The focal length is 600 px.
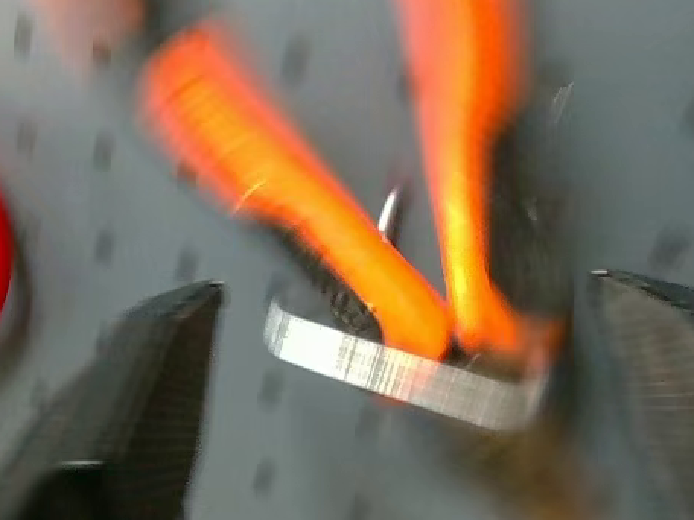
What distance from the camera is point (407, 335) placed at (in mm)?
108

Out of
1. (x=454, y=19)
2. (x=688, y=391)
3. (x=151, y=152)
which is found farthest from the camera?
(x=151, y=152)

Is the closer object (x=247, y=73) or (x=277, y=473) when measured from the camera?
(x=247, y=73)

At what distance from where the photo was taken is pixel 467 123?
0.10 metres

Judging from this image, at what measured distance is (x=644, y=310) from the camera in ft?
0.29

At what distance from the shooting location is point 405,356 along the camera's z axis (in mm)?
113

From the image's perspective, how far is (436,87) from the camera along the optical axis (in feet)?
0.34

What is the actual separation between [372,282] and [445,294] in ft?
0.04

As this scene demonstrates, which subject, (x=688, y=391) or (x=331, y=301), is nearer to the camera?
(x=688, y=391)

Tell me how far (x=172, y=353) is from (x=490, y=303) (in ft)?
0.18

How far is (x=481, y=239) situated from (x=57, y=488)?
7.2 cm

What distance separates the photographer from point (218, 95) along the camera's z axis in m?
0.12

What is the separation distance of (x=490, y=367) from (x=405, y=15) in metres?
0.06

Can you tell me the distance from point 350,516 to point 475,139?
0.278ft

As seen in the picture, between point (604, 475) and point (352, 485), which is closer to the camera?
point (604, 475)

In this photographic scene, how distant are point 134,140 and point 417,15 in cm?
6.5

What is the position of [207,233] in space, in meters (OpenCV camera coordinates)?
(-0.029, -0.006, 0.126)

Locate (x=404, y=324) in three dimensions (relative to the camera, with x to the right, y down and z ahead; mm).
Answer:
(10, 12, 108)

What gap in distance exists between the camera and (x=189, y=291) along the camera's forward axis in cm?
9.3

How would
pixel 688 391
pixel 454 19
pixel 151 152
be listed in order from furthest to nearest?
pixel 151 152 → pixel 454 19 → pixel 688 391

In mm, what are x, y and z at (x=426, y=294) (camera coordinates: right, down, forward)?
(14, 6, 108)

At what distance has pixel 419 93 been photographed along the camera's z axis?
105 mm

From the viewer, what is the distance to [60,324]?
149 mm
